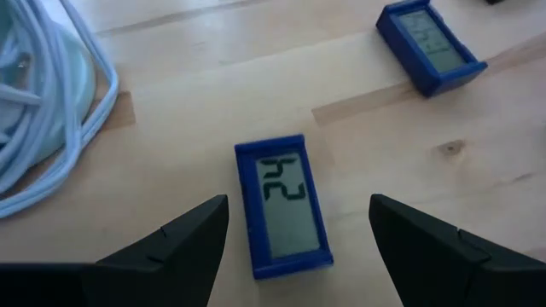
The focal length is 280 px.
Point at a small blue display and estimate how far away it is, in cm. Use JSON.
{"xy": [438, 62], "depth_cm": 15.8}
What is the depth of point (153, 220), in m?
0.13
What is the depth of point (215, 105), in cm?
15.5
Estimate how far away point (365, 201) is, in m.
0.14
